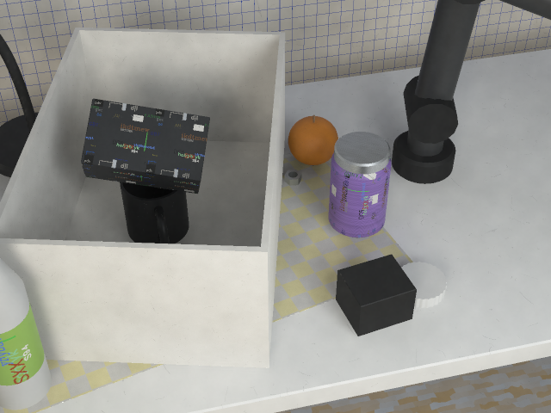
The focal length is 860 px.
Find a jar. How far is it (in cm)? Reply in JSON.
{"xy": [359, 184], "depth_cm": 96.6}
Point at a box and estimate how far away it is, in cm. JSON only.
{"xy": [145, 146], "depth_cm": 92.2}
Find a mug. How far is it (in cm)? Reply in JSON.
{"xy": [154, 213], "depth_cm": 97.7}
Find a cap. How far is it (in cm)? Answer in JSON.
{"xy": [426, 283], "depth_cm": 95.6}
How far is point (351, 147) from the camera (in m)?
0.973
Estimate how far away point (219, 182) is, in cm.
110.1
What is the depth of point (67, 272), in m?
0.805
